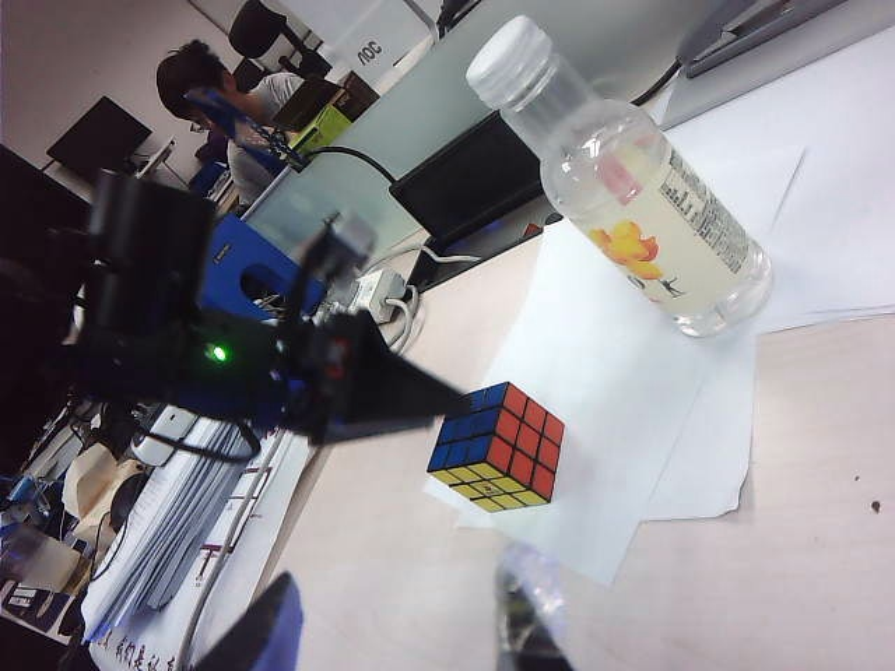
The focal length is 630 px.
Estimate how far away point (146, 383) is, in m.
0.326
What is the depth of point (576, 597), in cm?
34.0
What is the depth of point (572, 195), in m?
0.323
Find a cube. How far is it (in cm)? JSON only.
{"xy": [495, 453], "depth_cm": 37.5}
